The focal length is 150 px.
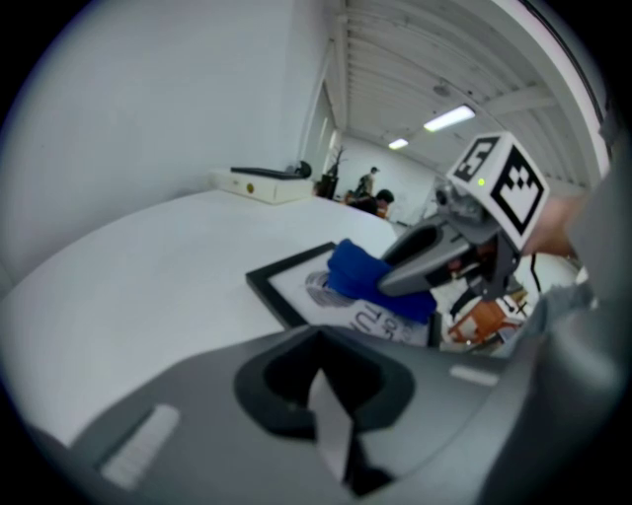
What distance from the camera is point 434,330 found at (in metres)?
0.135

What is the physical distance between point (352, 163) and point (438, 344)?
4.882 metres

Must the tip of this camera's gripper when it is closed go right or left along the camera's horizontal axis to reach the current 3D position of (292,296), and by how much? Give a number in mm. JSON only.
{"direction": "left", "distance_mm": 31}

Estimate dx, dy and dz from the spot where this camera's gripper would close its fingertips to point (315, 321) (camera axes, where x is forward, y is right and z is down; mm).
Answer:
(16, -9, 8)

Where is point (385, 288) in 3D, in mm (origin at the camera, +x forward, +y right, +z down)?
(144, 72, 38)

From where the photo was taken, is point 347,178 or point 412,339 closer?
point 412,339

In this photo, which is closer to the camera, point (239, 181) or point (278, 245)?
point (278, 245)

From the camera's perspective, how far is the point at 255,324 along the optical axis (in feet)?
0.382

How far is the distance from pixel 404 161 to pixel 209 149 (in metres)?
5.069

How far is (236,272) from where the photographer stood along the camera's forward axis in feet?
0.530

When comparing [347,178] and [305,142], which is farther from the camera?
[347,178]

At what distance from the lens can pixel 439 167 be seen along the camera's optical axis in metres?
3.476

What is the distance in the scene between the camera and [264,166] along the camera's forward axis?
2.930 feet

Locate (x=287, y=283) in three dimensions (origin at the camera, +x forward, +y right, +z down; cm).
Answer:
(15.6, -3.0, 3.4)

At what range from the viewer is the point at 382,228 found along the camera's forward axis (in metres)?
0.448

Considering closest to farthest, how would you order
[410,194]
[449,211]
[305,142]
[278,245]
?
[449,211], [278,245], [305,142], [410,194]

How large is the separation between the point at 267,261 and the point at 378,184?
4838mm

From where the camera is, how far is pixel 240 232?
0.237 meters

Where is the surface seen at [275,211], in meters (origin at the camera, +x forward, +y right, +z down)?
(0.350, -0.100, -0.099)

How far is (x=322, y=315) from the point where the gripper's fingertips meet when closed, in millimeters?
25

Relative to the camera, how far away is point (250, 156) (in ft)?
2.352

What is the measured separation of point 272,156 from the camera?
37.09 inches

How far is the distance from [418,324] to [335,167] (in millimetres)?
3236

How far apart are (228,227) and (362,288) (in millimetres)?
239

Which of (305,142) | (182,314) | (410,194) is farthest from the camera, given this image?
(410,194)

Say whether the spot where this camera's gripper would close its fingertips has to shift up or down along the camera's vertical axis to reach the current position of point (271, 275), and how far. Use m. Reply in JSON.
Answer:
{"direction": "up", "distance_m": 0.028}

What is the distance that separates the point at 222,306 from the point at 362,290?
0.142 m
